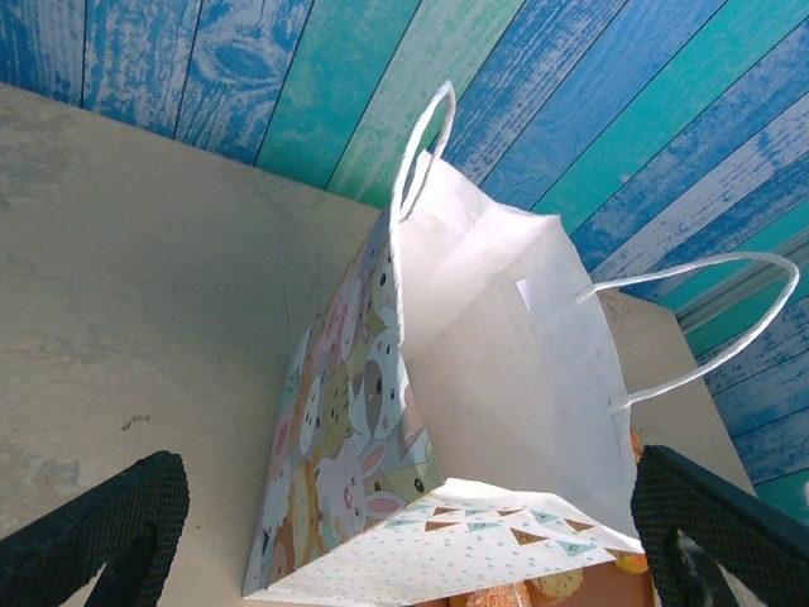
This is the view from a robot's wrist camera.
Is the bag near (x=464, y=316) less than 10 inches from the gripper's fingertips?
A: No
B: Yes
A: No
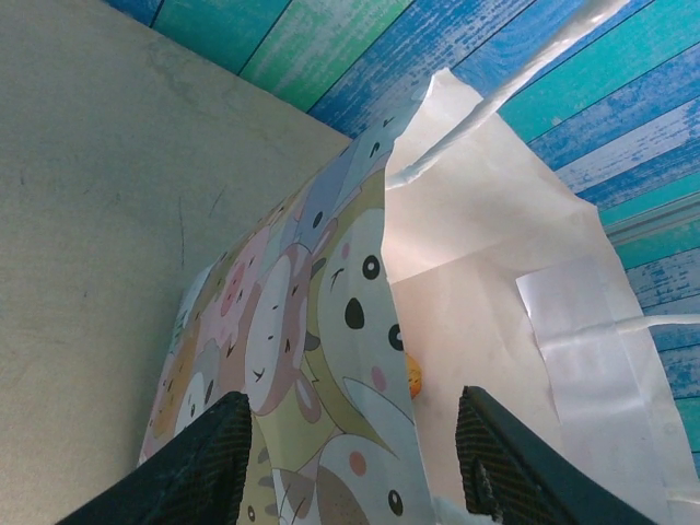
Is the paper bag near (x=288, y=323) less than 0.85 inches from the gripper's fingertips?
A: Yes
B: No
B: No
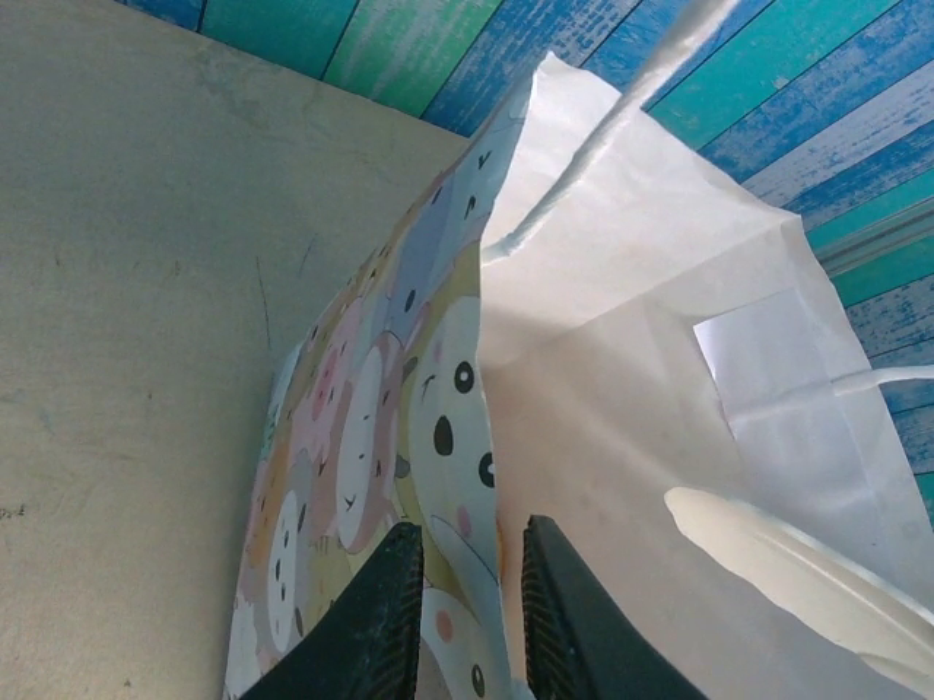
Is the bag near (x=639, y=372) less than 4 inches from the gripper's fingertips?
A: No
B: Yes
A: No
